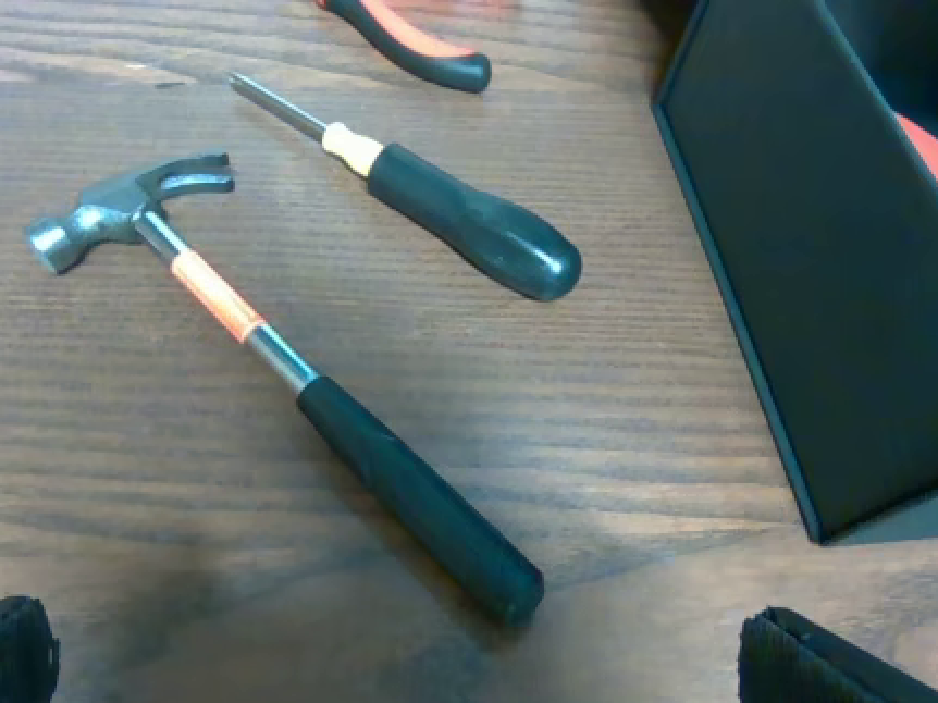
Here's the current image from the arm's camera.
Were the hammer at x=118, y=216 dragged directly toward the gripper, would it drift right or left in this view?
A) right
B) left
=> A
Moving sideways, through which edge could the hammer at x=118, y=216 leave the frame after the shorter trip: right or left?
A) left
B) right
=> A
